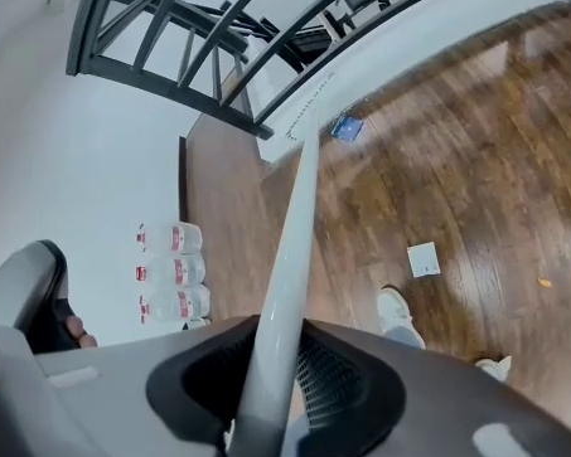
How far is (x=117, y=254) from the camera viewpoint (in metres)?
1.230

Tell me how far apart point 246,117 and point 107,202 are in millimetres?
1497

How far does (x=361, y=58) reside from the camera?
0.577m

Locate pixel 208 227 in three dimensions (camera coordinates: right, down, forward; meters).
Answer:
(-0.628, -0.009, 1.485)

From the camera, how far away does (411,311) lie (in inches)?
21.31

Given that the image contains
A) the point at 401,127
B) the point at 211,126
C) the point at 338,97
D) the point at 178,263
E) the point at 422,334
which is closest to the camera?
the point at 422,334

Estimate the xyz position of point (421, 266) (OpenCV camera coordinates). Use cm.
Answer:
(43.8, 12.3, 53.3)

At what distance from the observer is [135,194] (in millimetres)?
1489

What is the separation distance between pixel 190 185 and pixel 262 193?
1.180 meters

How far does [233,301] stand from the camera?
3.937 feet

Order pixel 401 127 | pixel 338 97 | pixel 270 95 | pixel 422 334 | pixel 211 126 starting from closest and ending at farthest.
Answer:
1. pixel 422 334
2. pixel 401 127
3. pixel 338 97
4. pixel 270 95
5. pixel 211 126

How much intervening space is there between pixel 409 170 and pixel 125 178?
7.077ft

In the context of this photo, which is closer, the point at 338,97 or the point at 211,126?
the point at 338,97

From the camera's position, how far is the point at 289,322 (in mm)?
95

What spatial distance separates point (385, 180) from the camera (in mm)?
628

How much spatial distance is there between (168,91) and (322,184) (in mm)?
712

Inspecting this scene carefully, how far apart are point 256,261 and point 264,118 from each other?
2.436 feet

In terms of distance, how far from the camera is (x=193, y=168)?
1.837m

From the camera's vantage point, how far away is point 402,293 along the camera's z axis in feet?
1.861

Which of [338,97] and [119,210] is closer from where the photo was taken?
[338,97]

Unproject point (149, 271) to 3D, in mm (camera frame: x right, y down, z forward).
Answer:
(-1021, 328, 1230)

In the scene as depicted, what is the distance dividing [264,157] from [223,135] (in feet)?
2.435
